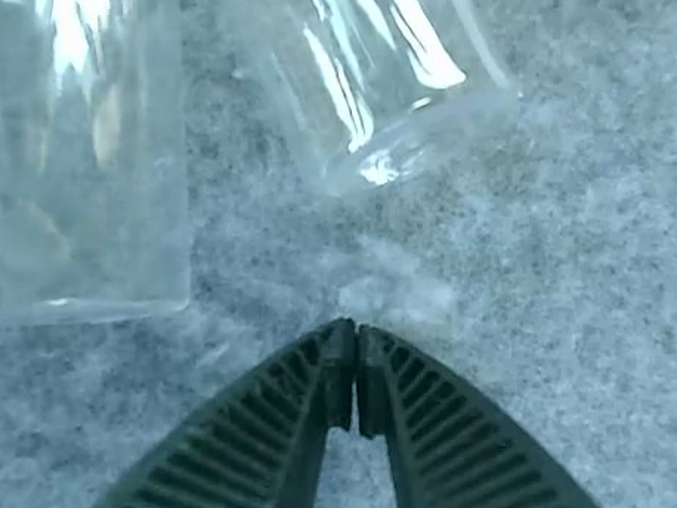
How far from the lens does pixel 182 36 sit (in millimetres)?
148

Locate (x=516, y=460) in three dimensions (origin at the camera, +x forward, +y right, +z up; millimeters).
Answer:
(92, 25, -29)

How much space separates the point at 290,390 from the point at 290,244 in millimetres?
38

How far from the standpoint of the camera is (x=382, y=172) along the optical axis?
0.14m

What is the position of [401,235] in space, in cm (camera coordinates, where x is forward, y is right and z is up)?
(13.8, 1.3, 0.4)

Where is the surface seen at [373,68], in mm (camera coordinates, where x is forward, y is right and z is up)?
(139, 7, 39)

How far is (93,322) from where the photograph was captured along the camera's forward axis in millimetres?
145

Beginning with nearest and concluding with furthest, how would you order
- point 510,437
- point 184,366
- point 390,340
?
1. point 510,437
2. point 390,340
3. point 184,366

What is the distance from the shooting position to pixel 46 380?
0.15m

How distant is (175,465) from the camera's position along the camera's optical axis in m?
0.10

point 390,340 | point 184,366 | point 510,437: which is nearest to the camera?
point 510,437

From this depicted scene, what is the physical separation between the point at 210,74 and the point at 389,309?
0.210 ft

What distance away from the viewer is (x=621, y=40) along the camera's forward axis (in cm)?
13.4

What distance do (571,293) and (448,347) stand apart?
27 mm

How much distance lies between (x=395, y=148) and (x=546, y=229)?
1.40 inches

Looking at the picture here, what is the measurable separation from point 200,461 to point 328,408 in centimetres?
2.6

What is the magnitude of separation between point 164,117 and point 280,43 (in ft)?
0.10

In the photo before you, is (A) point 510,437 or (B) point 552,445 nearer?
(A) point 510,437

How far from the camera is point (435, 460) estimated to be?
0.306 ft

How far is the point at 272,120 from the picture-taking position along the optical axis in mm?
143

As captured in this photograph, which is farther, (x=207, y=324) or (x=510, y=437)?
(x=207, y=324)

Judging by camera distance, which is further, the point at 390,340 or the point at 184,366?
the point at 184,366

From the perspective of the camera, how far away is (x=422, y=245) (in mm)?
137
